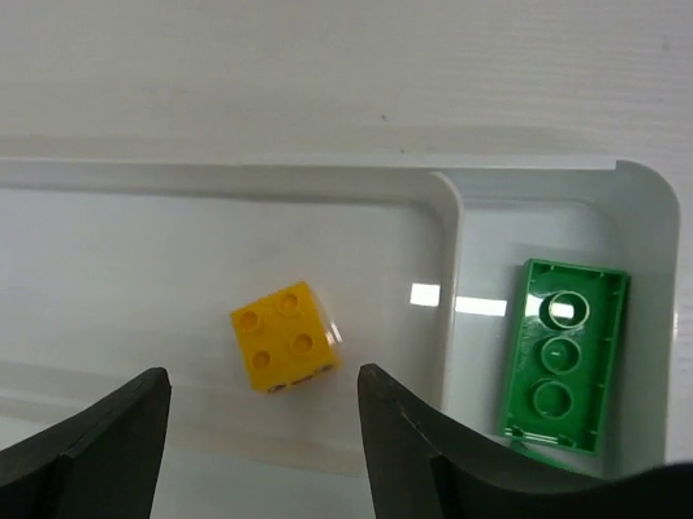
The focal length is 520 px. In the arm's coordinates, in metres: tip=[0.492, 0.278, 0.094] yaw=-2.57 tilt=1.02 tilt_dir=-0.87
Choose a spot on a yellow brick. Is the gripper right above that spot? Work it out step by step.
Yellow brick: at (285, 345)
Spot straight below the gripper: (288, 377)
Error right in the image ≈ -0.001 m
Error up in the image ≈ 0.011 m
Image right, in the arm's axes = (cos(yaw), sin(yaw)) = (cos(-2.57), sin(-2.57)) = (-0.841, -0.541)
Image up, in the arm's axes = (-sin(yaw), cos(yaw)) = (0.541, -0.841)
Move = error right × image right + error up × image up = -0.001 × (-0.841, -0.541) + 0.011 × (0.541, -0.841) = (0.007, -0.009) m
New position = tip + move = (0.492, 0.278) + (0.007, -0.009) = (0.499, 0.269) m
Distance to move = √(0.007² + (-0.009)²) = 0.011 m
Lined up (within 0.02 m)? 0.011 < 0.02, so yes
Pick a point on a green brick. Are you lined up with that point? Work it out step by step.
Green brick: at (568, 306)
Spot straight below the gripper: (288, 377)
Error right in the image ≈ 0.098 m
Error up in the image ≈ 0.024 m
Image right, in the arm's axes = (cos(yaw), sin(yaw)) = (cos(-2.57), sin(-2.57)) = (-0.841, -0.541)
Image up, in the arm's axes = (-sin(yaw), cos(yaw)) = (0.541, -0.841)
Move = error right × image right + error up × image up = 0.098 × (-0.841, -0.541) + 0.024 × (0.541, -0.841) = (-0.069, -0.073) m
New position = tip + move = (0.492, 0.278) + (-0.069, -0.073) = (0.423, 0.205) m
Distance to move = √((-0.069)² + (-0.073)²) = 0.100 m
Lined up (within 0.02 m)? 0.100 ≥ 0.02, so no
